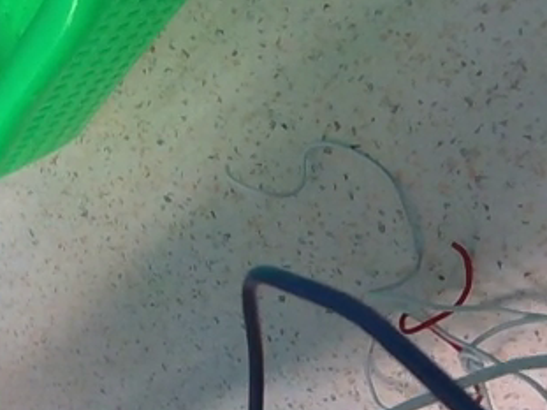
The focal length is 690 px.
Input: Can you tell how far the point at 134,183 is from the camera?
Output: 33 centimeters
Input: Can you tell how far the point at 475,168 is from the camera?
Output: 22 centimeters
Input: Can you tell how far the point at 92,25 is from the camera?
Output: 18 centimeters
